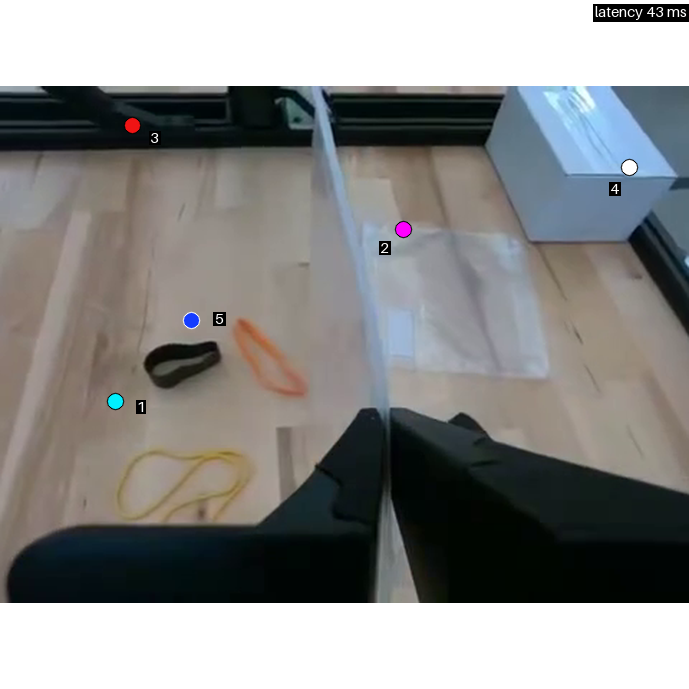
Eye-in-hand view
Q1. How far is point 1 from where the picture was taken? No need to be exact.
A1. About 0.33 m.

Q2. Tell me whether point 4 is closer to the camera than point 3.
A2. Yep.

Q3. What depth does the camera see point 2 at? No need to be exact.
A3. About 0.45 m.

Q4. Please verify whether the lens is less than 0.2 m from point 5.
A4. Nope.

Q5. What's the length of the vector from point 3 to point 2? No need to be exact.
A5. About 0.30 m.

